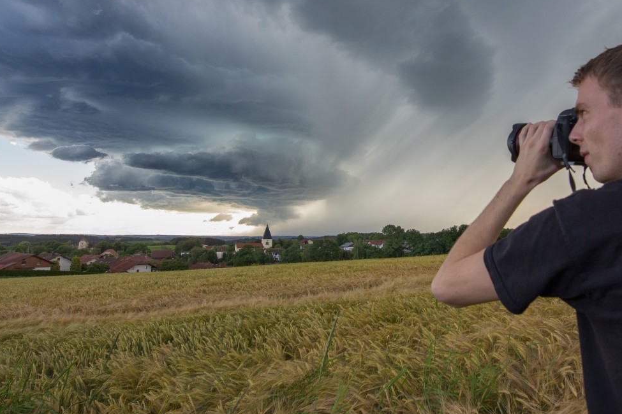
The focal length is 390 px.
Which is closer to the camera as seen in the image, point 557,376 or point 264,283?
point 557,376

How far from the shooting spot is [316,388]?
2.69 m

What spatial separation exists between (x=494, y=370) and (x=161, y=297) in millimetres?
17315

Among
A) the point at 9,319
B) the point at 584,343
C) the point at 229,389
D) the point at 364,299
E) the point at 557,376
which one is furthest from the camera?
the point at 9,319

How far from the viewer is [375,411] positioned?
2.45 metres

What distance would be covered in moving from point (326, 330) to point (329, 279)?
1411 centimetres

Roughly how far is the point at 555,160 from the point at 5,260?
83.9m

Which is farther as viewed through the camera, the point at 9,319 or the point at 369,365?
the point at 9,319

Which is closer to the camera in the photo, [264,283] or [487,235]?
[487,235]

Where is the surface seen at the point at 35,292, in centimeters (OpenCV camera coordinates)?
(-1516, 469, 2370)

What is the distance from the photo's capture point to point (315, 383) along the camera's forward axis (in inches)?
112

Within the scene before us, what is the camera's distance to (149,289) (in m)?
21.2

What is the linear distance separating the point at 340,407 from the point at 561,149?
190cm

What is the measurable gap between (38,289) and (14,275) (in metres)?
34.6

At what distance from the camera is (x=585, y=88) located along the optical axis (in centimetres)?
130

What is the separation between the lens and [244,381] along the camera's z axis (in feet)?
11.7

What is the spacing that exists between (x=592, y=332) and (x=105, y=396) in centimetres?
411

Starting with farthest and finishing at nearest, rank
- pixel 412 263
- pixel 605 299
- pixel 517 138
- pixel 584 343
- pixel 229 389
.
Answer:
pixel 412 263 → pixel 229 389 → pixel 517 138 → pixel 584 343 → pixel 605 299

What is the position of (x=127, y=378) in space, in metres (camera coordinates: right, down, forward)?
(-1.83, 1.73, 4.25)

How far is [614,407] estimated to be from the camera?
43.7 inches

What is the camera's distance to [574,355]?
2.87 m

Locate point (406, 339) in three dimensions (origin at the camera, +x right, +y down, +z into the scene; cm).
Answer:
(109, 149, 440)

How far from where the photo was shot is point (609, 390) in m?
1.13
